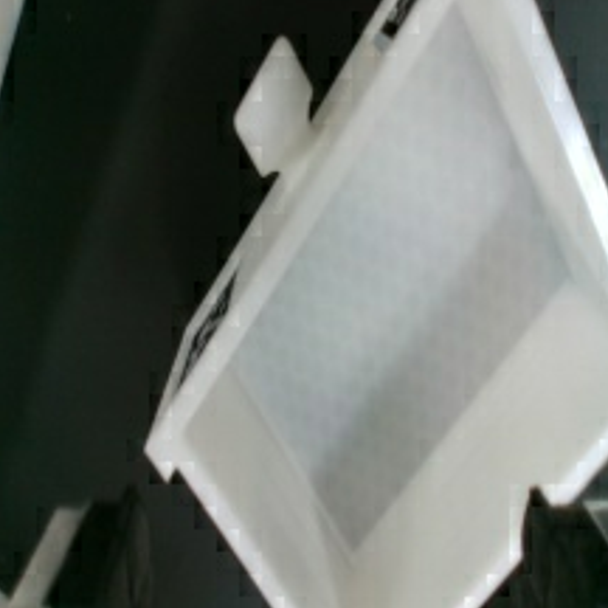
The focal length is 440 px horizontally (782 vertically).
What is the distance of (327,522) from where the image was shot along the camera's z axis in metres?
0.171

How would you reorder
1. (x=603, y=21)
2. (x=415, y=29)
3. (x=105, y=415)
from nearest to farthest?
(x=415, y=29), (x=603, y=21), (x=105, y=415)

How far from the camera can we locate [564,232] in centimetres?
14.0

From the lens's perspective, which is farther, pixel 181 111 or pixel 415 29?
pixel 181 111

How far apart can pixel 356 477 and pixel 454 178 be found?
70 millimetres

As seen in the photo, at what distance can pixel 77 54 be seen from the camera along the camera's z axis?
0.448 feet

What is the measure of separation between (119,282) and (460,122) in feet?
0.380

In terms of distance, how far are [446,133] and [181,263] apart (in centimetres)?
9.0

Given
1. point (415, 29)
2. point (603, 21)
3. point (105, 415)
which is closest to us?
point (415, 29)

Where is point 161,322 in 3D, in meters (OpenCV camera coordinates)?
(-0.049, 0.004, 0.154)

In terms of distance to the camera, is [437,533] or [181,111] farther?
[437,533]

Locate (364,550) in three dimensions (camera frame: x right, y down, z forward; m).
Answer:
(0.024, 0.054, 0.174)

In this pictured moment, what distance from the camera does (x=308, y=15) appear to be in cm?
13.4

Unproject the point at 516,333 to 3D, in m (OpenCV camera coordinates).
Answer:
(0.074, 0.006, 0.155)

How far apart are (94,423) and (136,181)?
0.179 feet

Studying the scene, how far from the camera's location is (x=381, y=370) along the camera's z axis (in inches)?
6.23

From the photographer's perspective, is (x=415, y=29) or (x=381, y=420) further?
(x=381, y=420)

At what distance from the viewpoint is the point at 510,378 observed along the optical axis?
158 millimetres

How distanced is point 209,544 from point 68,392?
0.197 ft

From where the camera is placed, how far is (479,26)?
0.432 ft

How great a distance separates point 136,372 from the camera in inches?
6.24

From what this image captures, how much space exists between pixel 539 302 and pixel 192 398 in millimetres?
116

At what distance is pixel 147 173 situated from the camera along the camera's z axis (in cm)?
14.4
